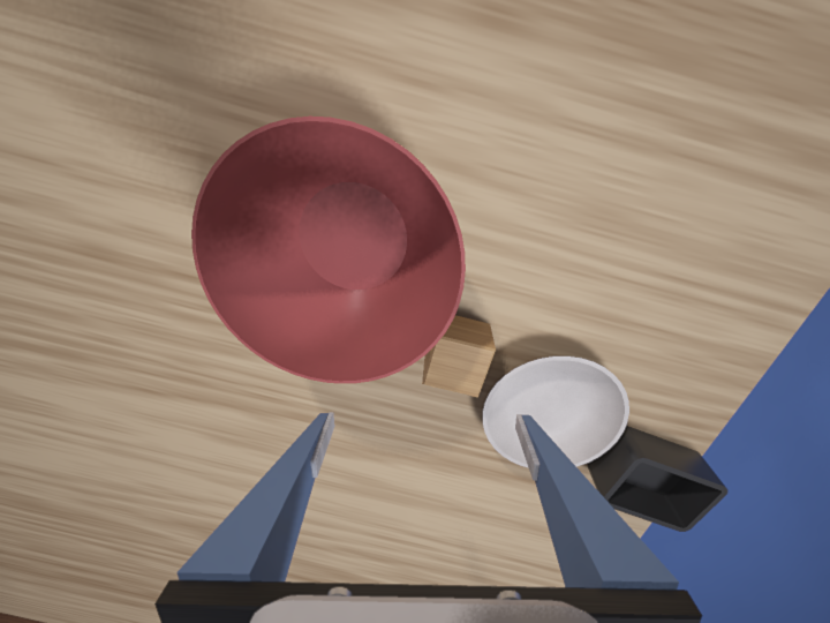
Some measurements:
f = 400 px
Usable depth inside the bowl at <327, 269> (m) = 0.06
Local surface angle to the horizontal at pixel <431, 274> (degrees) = 55
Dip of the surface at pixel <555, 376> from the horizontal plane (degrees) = 3
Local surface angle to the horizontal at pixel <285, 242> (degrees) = 46
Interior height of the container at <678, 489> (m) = 0.03
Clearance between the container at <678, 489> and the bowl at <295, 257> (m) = 0.18
